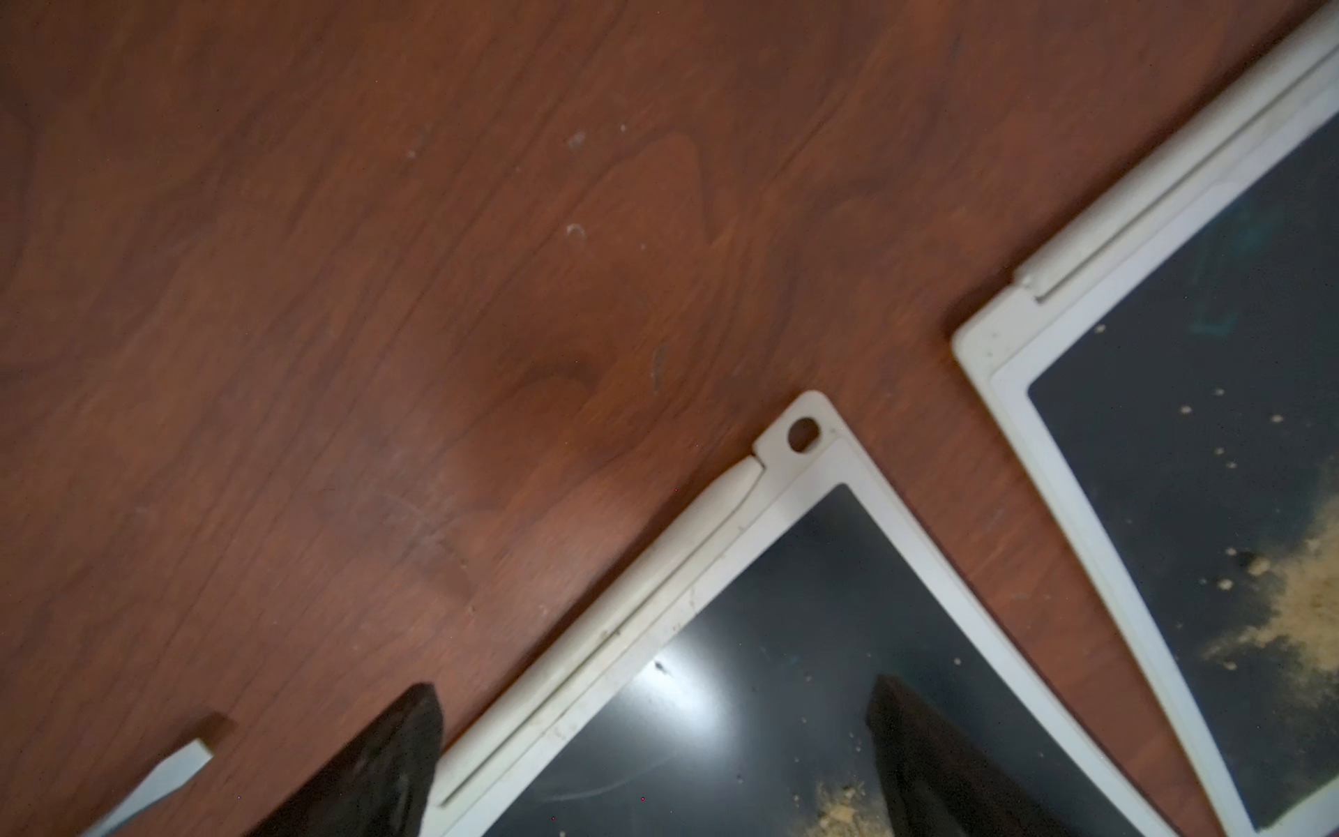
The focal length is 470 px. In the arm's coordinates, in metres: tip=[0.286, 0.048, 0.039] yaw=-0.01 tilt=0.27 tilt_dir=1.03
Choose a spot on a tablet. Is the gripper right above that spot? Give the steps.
Tablet: pixel (1151, 358)
Going straight down, the gripper lands at: (644, 614)
Offset right in the picture ≈ 0.132 m
Offset up in the picture ≈ 0.059 m
Picture right, in the arm's axes = (cos(yaw), sin(yaw)) = (cos(-0.01), sin(-0.01)) = (1.000, -0.010)
Picture up, in the arm's axes = (-sin(yaw), cos(yaw)) = (0.010, 1.000)
Move = offset right × picture right + offset up × picture up = 0.132 × (1.000, -0.010) + 0.059 × (0.010, 1.000) = (0.133, 0.058) m
New position = tip + move = (0.286, 0.048) + (0.133, 0.058) = (0.419, 0.106) m
Length of the move = √(0.133² + 0.058²) = 0.145 m
Lined up (within 0.02 m)? 0.145 ≥ 0.02, so no
